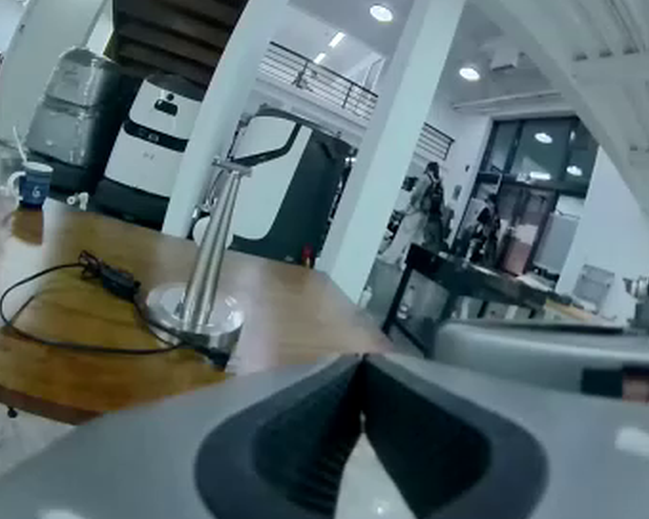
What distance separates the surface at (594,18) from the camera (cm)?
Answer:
99.4cm
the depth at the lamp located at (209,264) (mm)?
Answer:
394mm
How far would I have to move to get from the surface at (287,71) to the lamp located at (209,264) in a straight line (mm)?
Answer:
6765mm
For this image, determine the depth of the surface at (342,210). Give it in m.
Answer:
1.449m
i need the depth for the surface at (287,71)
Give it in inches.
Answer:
221.7in
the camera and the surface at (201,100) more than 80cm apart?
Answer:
yes
